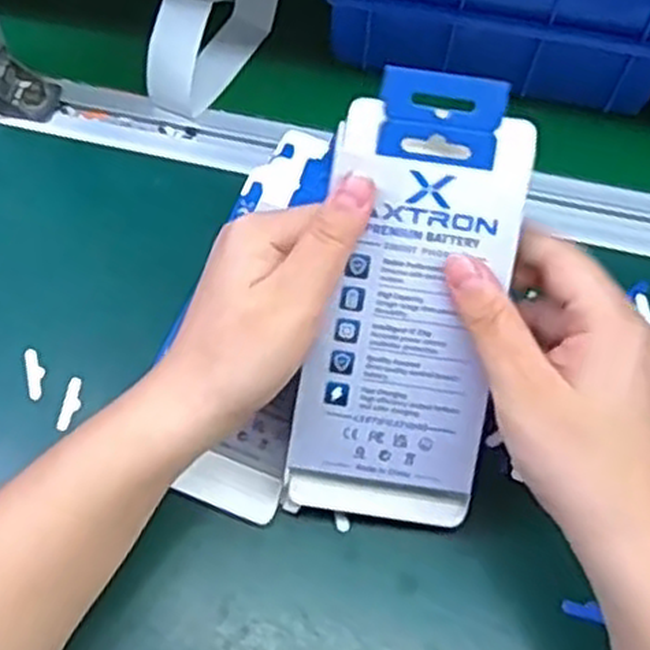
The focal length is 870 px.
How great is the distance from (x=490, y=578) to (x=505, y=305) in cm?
13.4

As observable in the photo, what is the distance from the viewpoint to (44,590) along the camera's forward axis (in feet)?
1.094

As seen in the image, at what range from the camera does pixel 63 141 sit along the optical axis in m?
0.499

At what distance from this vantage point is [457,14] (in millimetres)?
467

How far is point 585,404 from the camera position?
0.333 metres

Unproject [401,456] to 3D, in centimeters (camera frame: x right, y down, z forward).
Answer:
(3.1, 5.2, 38.1)

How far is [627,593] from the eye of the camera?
33.1 cm

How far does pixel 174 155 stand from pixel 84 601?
252 millimetres

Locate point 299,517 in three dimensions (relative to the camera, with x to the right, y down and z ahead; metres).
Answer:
(-0.013, 0.085, 0.417)

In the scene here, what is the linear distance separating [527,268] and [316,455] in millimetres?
117

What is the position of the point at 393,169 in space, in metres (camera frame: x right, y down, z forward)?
(0.027, -0.063, 0.347)

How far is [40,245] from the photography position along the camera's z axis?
467mm

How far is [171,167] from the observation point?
497mm

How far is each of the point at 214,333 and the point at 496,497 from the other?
163mm

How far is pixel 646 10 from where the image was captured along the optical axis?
0.442 metres

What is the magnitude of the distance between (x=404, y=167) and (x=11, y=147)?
0.872 feet

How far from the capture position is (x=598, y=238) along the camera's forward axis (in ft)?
1.578

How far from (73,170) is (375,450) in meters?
0.245
